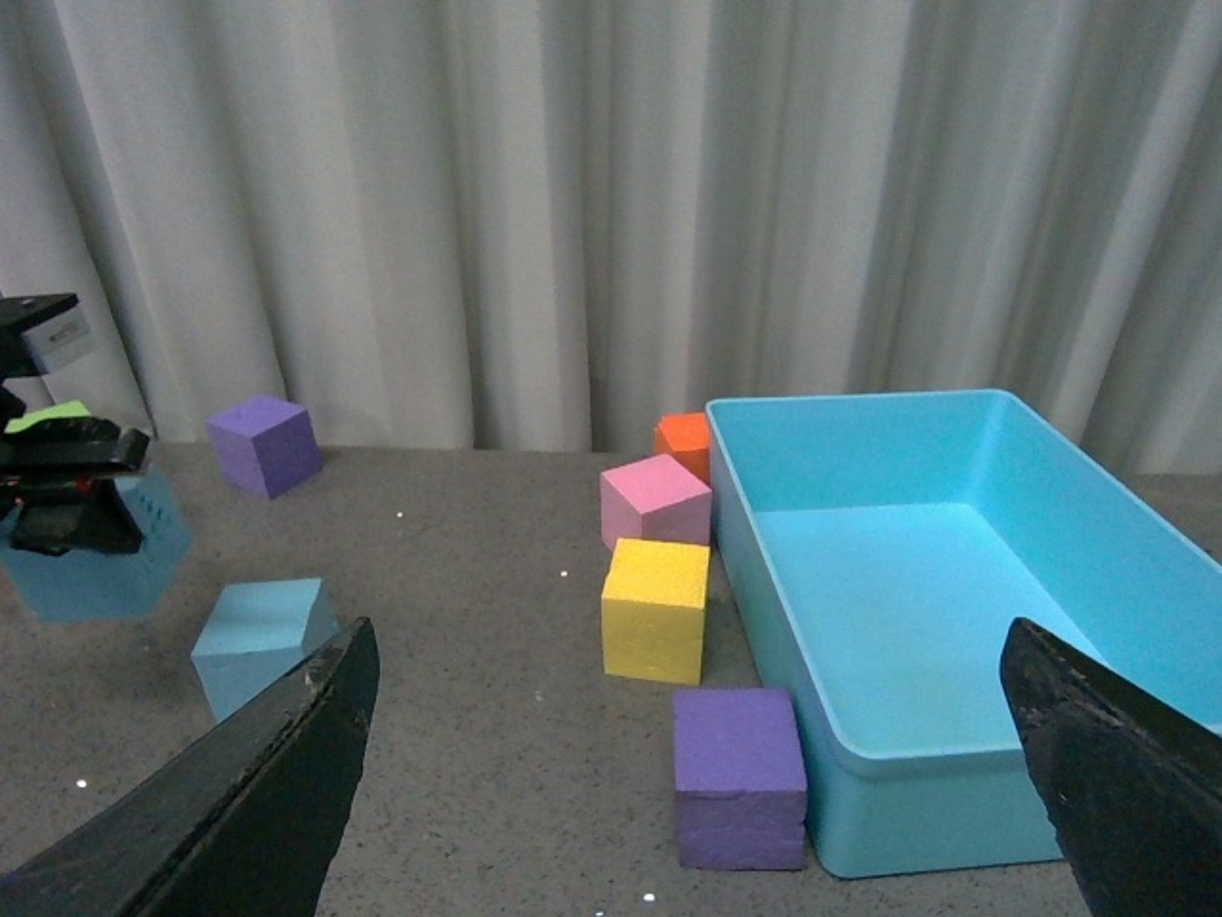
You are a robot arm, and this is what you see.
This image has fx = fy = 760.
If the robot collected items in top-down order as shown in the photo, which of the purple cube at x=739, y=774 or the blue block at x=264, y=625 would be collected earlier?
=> the blue block
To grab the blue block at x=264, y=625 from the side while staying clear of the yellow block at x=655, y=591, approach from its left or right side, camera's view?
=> left
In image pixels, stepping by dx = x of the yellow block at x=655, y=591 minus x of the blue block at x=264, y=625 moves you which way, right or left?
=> right
